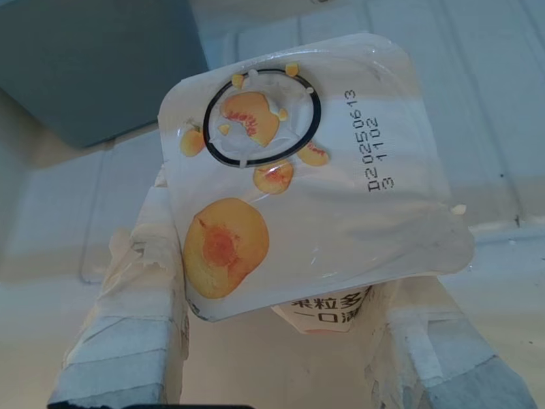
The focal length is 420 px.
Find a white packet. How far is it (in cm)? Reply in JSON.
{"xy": [310, 198], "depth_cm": 9.3}
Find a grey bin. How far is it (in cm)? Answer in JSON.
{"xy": [87, 51], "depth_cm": 21.6}
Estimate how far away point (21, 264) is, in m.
0.246
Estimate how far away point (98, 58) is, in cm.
22.2
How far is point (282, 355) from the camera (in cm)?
18.7
